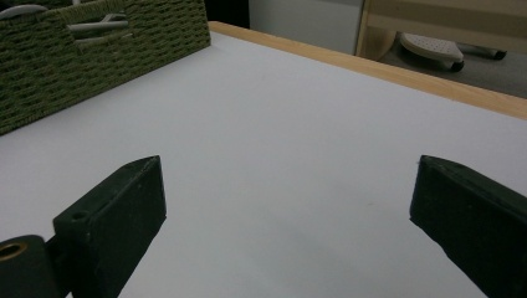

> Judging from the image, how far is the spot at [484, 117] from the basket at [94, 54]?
~52.8 cm
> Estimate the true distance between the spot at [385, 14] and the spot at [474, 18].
~35.5 cm
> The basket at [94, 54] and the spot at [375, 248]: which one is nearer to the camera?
The spot at [375, 248]
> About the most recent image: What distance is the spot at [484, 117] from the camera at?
~32.4 cm
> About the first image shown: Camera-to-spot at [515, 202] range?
~6.3 cm
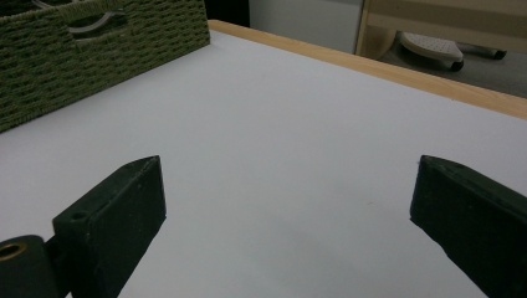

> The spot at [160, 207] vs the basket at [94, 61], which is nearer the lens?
The spot at [160, 207]
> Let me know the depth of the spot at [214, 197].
~25.9 cm
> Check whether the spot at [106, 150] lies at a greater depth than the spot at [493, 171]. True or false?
True
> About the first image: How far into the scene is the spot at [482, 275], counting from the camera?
~6.9 cm
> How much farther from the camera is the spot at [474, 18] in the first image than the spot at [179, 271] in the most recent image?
88.9 cm
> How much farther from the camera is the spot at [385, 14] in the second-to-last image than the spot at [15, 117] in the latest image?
94.2 cm
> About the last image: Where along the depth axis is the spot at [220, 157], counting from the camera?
~29.6 cm
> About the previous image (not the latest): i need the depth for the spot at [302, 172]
~27.7 cm
